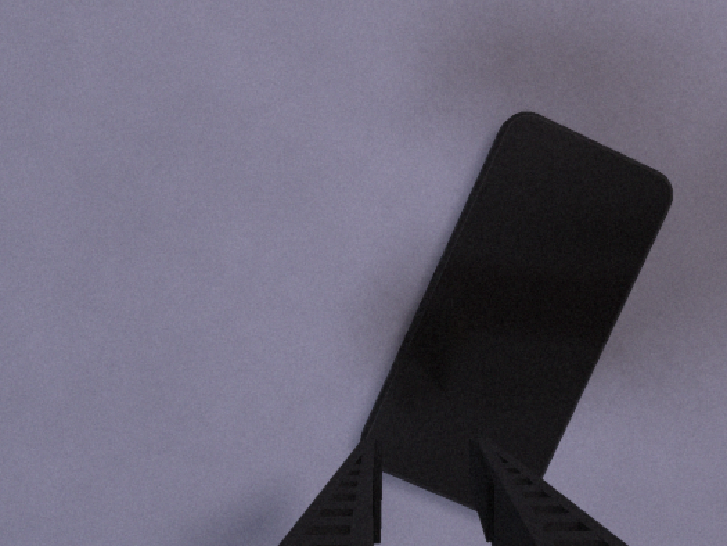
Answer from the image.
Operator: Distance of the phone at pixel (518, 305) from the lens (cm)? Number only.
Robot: 19.1
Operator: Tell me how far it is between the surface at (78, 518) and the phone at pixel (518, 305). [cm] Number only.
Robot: 18.3
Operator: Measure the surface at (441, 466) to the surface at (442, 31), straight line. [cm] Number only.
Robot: 15.9
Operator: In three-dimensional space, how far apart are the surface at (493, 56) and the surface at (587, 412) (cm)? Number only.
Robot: 13.9
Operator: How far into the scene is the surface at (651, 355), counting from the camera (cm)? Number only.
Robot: 20.0
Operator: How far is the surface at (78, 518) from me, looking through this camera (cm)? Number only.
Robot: 21.0
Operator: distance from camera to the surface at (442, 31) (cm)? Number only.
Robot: 19.1
